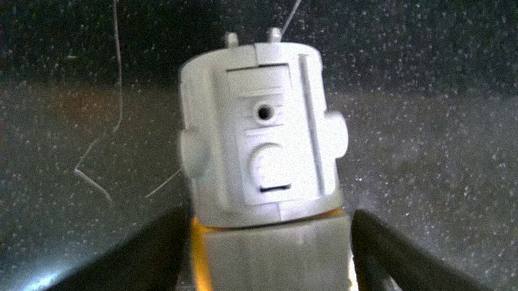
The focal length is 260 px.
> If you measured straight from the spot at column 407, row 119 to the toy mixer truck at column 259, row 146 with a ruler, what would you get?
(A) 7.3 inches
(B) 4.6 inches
B
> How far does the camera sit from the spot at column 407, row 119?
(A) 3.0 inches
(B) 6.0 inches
B
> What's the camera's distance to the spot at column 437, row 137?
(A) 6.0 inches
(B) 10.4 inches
A
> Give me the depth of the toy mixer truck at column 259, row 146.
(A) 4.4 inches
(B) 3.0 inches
B
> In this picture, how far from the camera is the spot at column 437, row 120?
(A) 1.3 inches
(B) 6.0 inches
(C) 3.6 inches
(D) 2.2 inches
B
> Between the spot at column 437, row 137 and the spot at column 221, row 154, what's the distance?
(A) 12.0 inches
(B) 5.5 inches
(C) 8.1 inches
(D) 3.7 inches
B
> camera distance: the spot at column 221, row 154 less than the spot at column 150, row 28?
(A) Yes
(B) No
A
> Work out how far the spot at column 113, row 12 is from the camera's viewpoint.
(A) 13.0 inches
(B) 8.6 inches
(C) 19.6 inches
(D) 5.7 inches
D
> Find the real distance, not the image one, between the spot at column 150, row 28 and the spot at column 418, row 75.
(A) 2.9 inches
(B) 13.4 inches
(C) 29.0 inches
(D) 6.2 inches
D
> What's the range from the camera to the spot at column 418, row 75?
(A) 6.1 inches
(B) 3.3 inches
A
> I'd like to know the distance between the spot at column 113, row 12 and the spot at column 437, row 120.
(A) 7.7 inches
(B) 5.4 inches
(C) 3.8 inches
A
